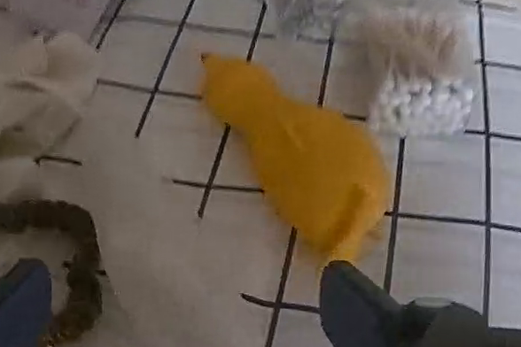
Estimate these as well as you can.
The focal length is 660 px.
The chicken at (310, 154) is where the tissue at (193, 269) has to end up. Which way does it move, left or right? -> Right
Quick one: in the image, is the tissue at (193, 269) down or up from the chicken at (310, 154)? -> Down
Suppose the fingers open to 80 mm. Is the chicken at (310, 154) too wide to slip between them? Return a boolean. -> False
